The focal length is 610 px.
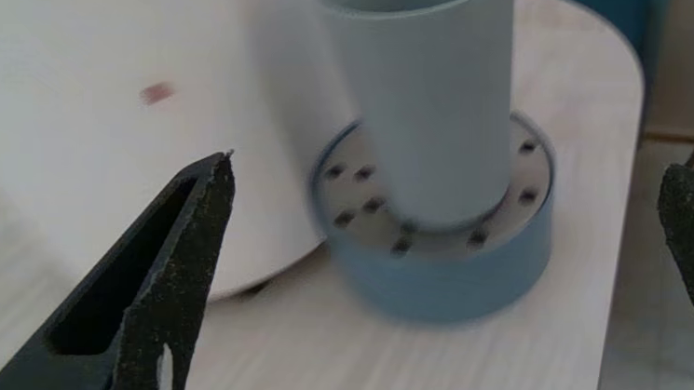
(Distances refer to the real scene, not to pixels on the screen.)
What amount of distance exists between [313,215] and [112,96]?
0.389 feet

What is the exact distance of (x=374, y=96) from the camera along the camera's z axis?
241mm

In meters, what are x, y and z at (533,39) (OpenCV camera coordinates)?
(0.153, -0.127, 0.489)

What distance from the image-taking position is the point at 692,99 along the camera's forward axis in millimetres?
1230

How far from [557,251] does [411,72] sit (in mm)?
158

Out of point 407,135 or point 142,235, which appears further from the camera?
point 407,135

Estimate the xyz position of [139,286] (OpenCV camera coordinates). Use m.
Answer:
(-0.034, 0.015, 0.103)

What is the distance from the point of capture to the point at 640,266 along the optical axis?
1184 mm

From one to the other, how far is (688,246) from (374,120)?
0.515 ft

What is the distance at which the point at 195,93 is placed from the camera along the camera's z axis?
0.262 m

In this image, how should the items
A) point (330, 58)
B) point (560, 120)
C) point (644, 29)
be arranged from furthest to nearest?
1. point (644, 29)
2. point (560, 120)
3. point (330, 58)

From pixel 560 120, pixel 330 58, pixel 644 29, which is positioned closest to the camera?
pixel 330 58

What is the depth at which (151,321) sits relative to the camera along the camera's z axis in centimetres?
9.3

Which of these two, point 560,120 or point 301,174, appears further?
point 560,120

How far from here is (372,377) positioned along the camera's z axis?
0.301 m

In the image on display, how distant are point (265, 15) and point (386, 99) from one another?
0.228 feet

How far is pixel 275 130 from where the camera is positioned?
0.290 meters

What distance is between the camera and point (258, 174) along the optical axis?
0.298m

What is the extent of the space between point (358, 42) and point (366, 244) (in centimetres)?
10.8

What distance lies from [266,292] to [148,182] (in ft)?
0.344

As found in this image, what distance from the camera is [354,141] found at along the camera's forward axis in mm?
339

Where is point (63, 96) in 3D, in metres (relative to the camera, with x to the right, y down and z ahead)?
(-0.113, -0.040, 0.255)
